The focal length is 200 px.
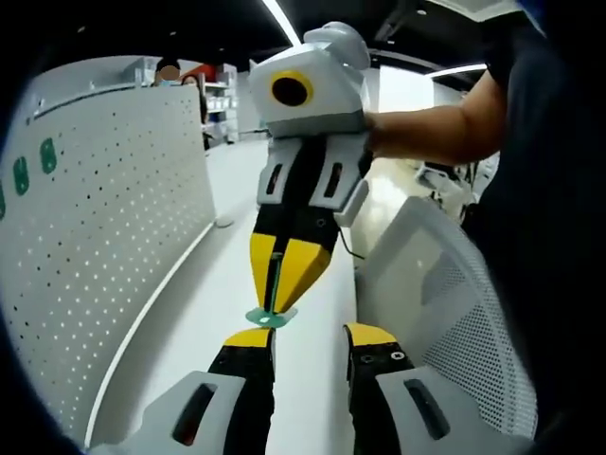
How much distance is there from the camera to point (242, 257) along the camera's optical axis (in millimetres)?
407

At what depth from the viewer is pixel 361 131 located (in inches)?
4.80

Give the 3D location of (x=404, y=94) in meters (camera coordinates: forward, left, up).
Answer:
(3.784, -2.513, 3.498)

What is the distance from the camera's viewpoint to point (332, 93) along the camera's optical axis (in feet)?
0.315

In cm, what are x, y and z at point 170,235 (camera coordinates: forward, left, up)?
(34.9, 27.9, -0.8)

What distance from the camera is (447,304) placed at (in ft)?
0.554

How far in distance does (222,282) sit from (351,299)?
0.777 ft

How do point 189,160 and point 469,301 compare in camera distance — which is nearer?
point 469,301

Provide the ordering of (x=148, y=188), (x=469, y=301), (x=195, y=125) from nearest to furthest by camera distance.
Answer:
(x=469, y=301), (x=148, y=188), (x=195, y=125)

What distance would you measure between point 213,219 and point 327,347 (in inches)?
17.29

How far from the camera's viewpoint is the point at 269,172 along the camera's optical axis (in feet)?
0.472

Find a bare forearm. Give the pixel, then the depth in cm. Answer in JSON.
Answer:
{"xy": [431, 128], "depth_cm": 19.0}

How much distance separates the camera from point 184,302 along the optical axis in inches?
11.76

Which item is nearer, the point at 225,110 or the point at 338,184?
the point at 338,184

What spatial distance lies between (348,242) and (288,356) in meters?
0.283

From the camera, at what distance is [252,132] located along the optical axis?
1916 mm

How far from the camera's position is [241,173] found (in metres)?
0.885

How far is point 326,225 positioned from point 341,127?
0.068 meters
